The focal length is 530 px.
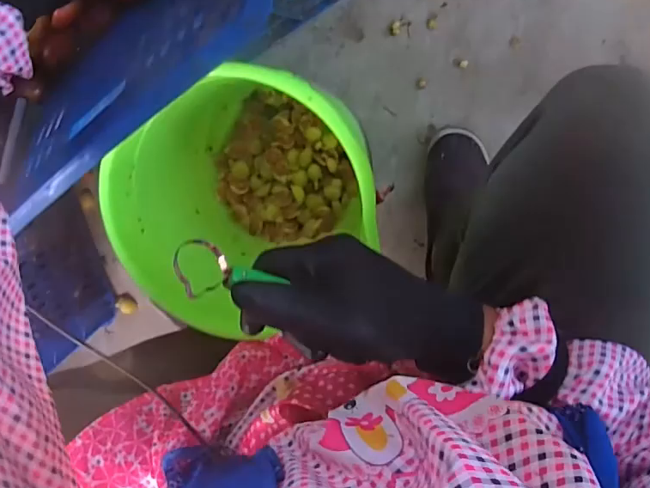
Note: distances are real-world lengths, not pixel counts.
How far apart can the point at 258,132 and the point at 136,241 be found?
23.8cm

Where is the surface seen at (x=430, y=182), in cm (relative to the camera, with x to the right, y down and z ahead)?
(13.4, -7.6, 65.7)

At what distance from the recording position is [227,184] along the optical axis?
71.4 centimetres

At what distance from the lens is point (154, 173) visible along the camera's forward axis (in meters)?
0.573

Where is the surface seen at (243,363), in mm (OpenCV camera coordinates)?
(-77, 116, 497)

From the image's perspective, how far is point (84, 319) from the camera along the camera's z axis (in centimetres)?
77.2

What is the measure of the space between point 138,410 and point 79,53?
0.372m

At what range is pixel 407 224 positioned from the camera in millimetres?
716

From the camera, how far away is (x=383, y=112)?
0.673 metres

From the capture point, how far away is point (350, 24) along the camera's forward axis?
64.7 centimetres

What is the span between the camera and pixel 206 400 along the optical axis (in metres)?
0.470

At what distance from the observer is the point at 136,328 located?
0.857 meters

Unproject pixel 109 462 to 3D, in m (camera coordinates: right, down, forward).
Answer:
(-0.198, 0.212, 0.442)

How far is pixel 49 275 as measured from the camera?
72.7cm
